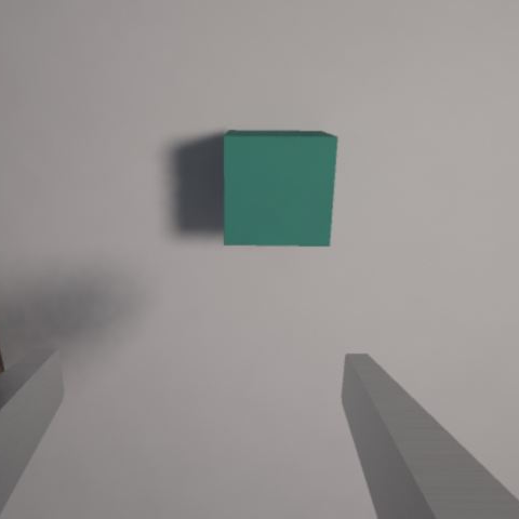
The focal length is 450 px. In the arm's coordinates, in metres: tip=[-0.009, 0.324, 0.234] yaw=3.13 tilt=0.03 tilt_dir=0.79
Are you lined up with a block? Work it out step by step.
Block: pixel (278, 187)
Spot straight below the gripper: (228, 232)
Gap right in the picture ≈ 0.028 m
Gap up in the picture ≈ 0.038 m
Picture right, in the arm's axes = (cos(yaw), sin(yaw)) = (cos(3.13), sin(3.13)) = (-1.000, 0.012)
Picture up, in the arm's axes = (-sin(yaw), cos(yaw)) = (-0.012, -1.000)
Move = gap right × picture right + gap up × picture up = 0.028 × (-1.000, 0.012) + 0.038 × (-0.012, -1.000) = (-0.028, -0.038) m
Target = tip + move = (-0.009, 0.324) + (-0.028, -0.038) = (-0.037, 0.286) m
Length of the move = √((-0.028)² + (-0.038)²) = 0.047 m
Lined up (within 0.02 m)? 0.047 ≥ 0.02, so no
